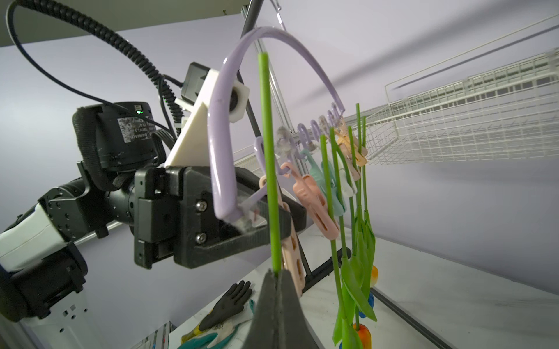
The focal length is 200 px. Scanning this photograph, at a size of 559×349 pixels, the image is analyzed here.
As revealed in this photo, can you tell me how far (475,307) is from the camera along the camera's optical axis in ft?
1.270

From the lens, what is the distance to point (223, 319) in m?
0.577

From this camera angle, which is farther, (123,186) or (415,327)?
(415,327)

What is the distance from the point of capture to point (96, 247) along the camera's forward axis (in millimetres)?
619

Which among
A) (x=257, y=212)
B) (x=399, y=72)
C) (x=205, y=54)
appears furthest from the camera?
(x=205, y=54)

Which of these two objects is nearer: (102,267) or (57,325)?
(57,325)

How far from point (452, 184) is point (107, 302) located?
3.389 feet

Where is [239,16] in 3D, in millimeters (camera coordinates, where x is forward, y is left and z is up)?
(815, 152, 596)

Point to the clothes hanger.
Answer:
(216, 135)

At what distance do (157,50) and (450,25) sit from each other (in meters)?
0.821

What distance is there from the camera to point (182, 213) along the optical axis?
13.5 centimetres

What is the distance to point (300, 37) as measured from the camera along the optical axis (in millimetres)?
653

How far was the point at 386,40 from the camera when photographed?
44.2cm

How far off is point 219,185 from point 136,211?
8.2 centimetres

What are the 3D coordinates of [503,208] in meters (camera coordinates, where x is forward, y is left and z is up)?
(0.391, -0.454, -0.071)

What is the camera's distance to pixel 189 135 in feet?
0.501

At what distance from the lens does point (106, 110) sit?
16.9cm

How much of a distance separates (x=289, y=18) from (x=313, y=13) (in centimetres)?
11.7

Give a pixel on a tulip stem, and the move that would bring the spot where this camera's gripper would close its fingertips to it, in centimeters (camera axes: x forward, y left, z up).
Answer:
[268, 150], offset (-0.6, 0.4, 5.9)
